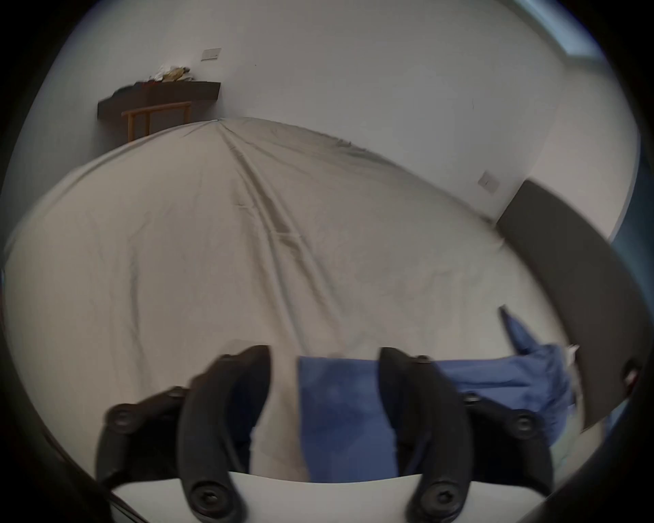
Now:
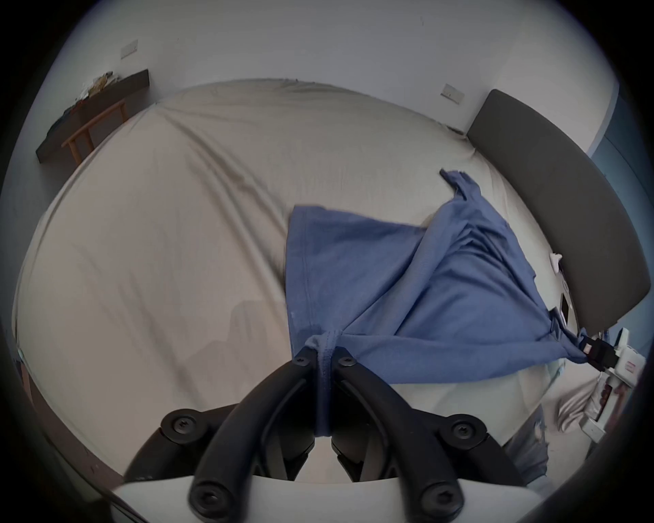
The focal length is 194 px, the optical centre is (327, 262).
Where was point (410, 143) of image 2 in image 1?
[449, 229]
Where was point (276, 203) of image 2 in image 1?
[320, 269]
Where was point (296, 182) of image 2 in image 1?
[342, 251]
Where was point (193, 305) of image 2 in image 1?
[196, 359]
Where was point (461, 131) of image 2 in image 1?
[492, 219]
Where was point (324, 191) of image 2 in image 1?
[369, 268]
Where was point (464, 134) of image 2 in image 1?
[494, 222]
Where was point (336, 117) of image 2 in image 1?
[384, 190]
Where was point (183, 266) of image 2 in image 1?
[197, 307]
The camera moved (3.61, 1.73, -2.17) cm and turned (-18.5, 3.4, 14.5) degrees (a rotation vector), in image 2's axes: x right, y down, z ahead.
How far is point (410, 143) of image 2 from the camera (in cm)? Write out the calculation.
Match in image 1: (449, 229)
Lens distortion: too large to triangulate
Depth ≈ 48.8 cm
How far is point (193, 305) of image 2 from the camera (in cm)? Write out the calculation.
Match in image 1: (196, 359)
Lens distortion: too large to triangulate
Depth ≈ 15.2 cm
